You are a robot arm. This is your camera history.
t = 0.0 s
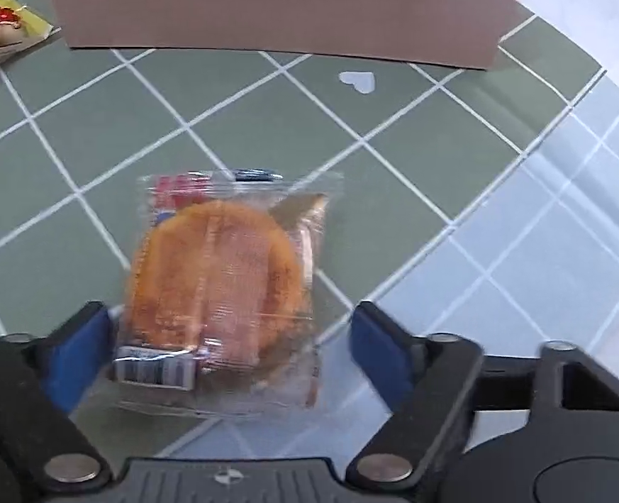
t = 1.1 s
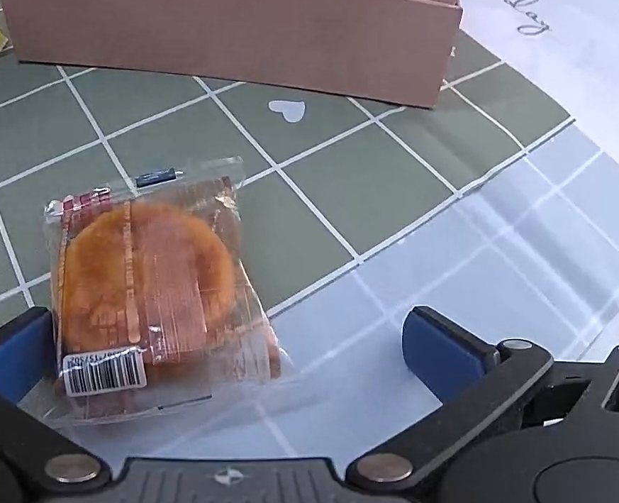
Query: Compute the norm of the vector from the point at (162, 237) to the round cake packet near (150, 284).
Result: 1.4 cm.
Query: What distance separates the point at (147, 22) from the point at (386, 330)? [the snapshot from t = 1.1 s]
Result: 15.0 cm.
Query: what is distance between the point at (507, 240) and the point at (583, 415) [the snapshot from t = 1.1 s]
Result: 12.3 cm.
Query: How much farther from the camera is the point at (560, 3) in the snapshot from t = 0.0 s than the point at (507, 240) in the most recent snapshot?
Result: 7.6 cm.
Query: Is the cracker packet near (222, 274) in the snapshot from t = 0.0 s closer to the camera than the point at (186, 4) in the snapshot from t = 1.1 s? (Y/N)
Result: Y.
